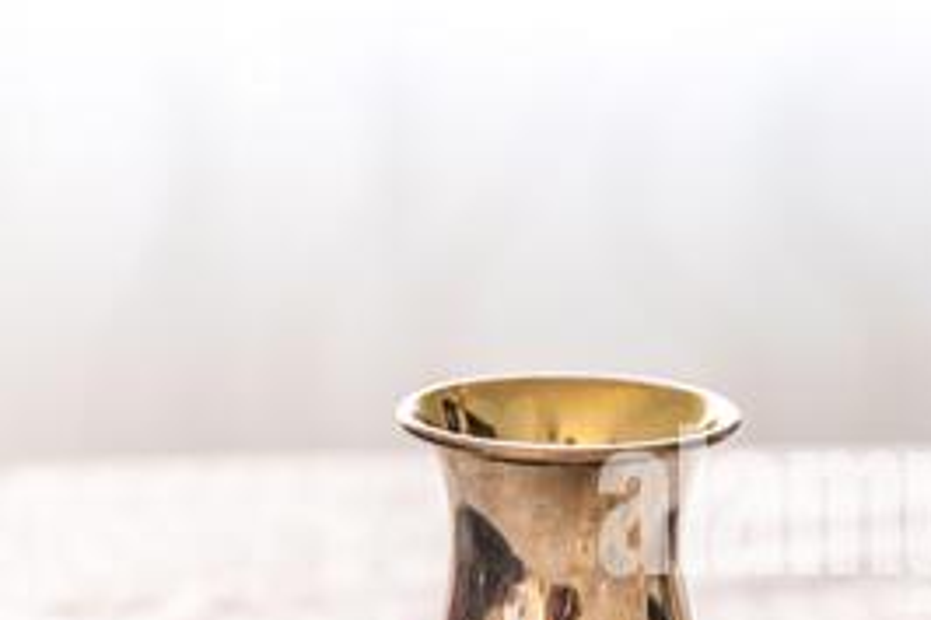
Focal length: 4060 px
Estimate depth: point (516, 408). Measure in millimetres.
832

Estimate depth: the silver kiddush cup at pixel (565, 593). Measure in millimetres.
792

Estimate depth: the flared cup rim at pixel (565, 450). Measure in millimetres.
774

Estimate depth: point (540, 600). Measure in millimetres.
793

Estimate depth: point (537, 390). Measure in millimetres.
834

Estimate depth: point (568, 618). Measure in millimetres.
794

